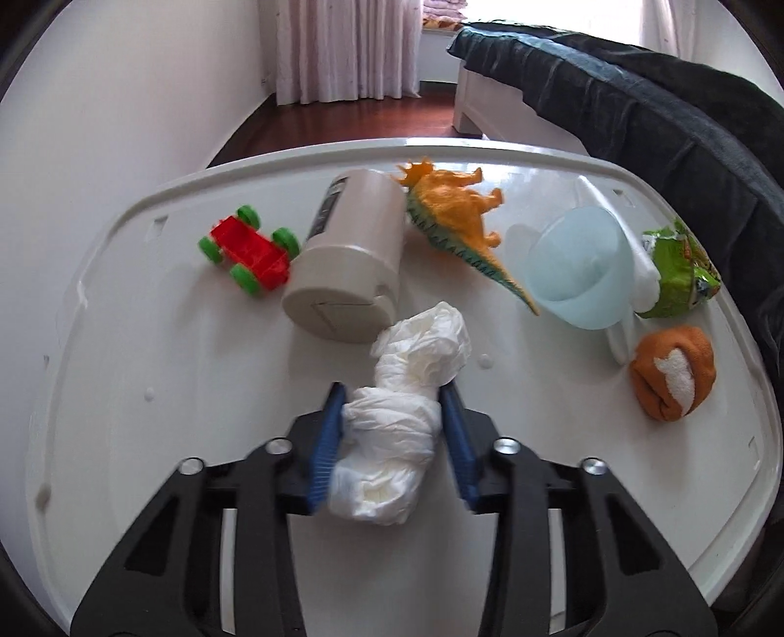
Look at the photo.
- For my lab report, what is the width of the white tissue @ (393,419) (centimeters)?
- roughly 3.2 centimeters
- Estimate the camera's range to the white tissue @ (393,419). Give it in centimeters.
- roughly 9.4 centimeters
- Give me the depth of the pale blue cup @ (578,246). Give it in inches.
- roughly 5.5 inches
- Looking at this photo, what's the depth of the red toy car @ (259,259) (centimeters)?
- roughly 14.7 centimeters
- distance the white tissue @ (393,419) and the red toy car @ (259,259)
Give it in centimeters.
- roughly 10.9 centimeters
